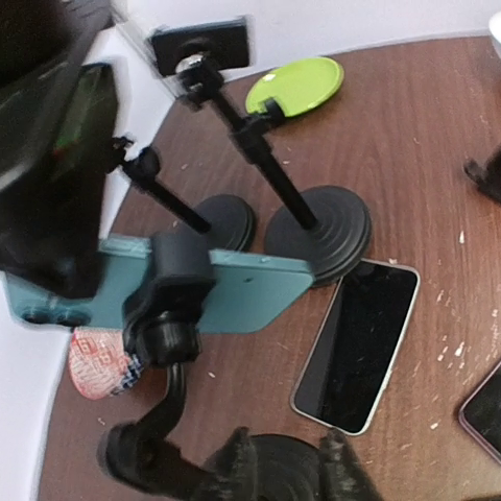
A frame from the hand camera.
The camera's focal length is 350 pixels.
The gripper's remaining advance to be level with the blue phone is 8 centimeters.
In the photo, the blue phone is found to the left of the gripper.
